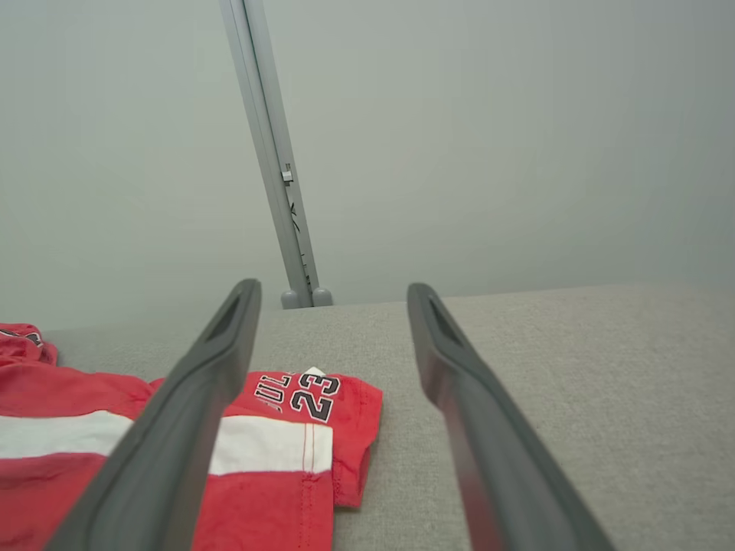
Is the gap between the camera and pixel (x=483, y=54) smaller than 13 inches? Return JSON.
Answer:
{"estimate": false}
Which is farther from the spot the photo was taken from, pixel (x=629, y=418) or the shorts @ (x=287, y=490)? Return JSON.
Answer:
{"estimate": "pixel (x=629, y=418)"}
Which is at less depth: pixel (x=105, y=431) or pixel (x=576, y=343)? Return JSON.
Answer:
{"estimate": "pixel (x=105, y=431)"}
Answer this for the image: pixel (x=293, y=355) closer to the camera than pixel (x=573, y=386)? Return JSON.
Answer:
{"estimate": false}
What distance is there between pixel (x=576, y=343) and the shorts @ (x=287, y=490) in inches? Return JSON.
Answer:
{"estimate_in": 10.8}
